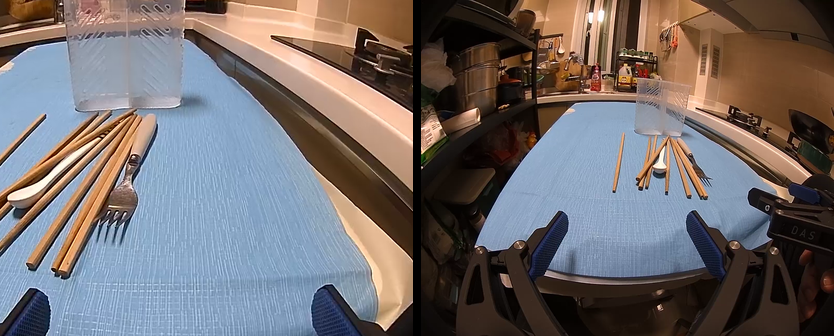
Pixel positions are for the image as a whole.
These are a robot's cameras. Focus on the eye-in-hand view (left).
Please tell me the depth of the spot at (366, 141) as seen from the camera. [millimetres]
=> Estimated at 314 mm.
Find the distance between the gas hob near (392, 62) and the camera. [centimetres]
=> Looks like 45.0 cm.
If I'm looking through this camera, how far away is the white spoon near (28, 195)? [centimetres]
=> Approximately 22.2 cm.
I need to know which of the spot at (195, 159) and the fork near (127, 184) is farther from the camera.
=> Farther: the spot at (195, 159)
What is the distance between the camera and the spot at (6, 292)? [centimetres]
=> About 15.7 cm.
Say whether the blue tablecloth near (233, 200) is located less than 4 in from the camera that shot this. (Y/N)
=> N
